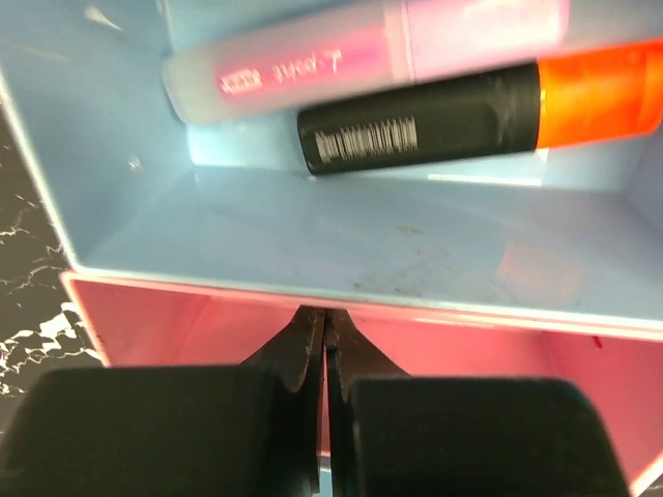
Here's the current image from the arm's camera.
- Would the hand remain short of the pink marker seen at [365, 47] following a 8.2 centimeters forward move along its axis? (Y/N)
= N
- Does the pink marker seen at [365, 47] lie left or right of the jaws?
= right
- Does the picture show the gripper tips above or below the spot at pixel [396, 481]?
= above
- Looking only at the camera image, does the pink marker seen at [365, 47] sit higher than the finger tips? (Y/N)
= Y
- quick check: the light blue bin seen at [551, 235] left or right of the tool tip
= right
